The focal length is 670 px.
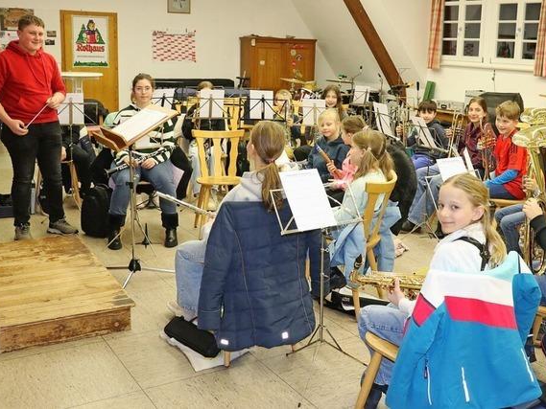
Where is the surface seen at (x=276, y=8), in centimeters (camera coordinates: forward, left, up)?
(1308, -7, 384)

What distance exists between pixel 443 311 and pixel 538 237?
1029mm

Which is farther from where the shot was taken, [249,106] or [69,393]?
[249,106]

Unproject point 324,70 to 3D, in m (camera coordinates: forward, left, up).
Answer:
(13.60, -1.05, 2.73)

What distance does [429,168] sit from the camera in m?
5.99

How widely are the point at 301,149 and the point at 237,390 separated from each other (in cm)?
419

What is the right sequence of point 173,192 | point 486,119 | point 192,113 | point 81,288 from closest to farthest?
point 81,288, point 173,192, point 486,119, point 192,113

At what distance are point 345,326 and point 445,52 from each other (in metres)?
7.94

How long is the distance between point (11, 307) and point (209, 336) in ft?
3.49

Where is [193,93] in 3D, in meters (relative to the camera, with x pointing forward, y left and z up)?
(8.52, 1.01, 1.41)

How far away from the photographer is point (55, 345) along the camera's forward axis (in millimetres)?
3450

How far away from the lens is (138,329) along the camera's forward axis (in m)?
3.69

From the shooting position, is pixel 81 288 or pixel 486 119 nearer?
pixel 81 288

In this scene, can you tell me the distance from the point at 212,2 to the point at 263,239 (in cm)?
1036

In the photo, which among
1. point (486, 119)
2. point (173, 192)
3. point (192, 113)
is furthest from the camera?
point (192, 113)

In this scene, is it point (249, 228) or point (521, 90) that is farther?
point (521, 90)

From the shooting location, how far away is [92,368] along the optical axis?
3224 mm

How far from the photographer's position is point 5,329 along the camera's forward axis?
3296mm

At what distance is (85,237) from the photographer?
5325 millimetres

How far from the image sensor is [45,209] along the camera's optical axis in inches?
231

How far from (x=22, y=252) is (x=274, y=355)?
1.90 m

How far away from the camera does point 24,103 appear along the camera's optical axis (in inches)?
184

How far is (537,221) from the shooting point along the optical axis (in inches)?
115
